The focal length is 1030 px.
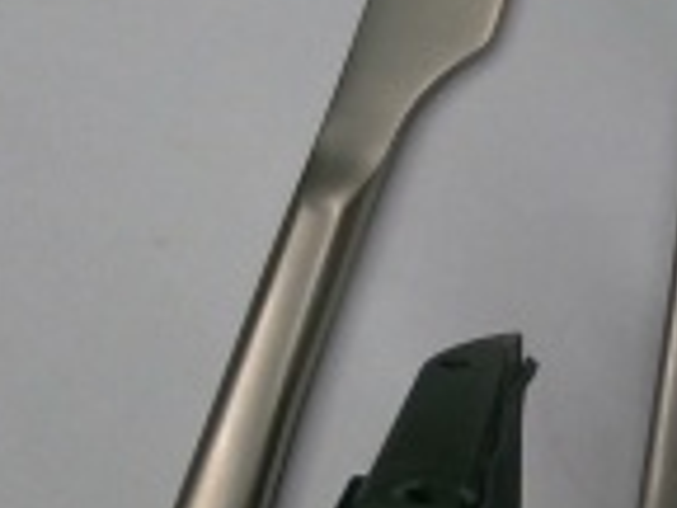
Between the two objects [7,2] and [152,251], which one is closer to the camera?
[152,251]

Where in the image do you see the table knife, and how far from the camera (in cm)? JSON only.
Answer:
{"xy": [350, 171], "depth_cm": 15.8}

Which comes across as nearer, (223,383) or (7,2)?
(223,383)

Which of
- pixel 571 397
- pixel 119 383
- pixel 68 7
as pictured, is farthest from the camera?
pixel 68 7

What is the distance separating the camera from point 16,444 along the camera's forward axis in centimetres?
16.3

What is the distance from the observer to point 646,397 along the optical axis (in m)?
0.136

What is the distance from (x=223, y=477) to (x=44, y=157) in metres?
0.061

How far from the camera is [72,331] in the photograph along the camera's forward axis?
0.545 ft

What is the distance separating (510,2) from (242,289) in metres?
0.060

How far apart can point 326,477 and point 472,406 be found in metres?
0.065

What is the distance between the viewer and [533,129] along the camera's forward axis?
0.154 metres

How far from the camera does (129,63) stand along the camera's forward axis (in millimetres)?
178

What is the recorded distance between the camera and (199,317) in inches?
6.32

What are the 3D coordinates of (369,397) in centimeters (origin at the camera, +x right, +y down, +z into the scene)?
(0.5, 2.1, 14.8)

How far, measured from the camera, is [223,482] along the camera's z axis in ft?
0.489

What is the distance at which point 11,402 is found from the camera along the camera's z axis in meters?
0.166

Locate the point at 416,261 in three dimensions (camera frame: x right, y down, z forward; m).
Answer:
(0.012, 0.001, 0.153)
